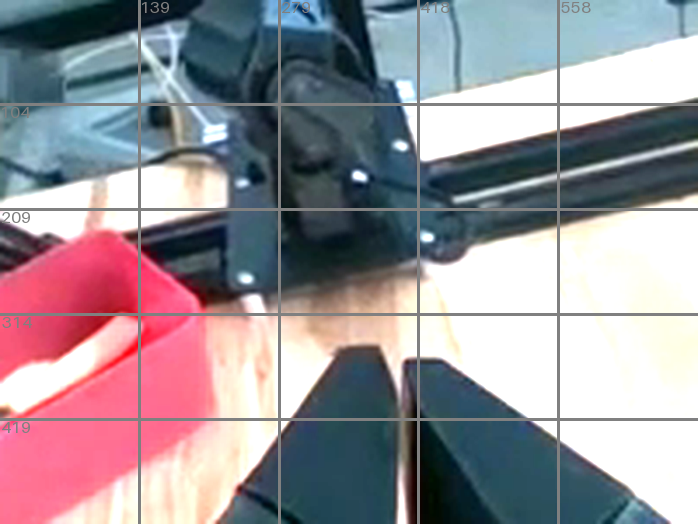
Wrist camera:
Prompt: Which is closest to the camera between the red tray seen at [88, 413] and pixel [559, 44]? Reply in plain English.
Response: That's the red tray seen at [88, 413].

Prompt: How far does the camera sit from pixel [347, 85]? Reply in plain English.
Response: It's roughly 0.611 metres from the lens.

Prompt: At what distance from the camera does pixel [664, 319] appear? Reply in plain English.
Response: Around 0.592 metres.

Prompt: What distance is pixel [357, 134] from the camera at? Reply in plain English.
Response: Depth: 0.625 metres.

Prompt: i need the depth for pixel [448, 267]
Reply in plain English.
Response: About 0.666 metres from the camera.

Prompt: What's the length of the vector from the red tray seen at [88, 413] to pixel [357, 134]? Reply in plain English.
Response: Around 0.209 metres, point to point.

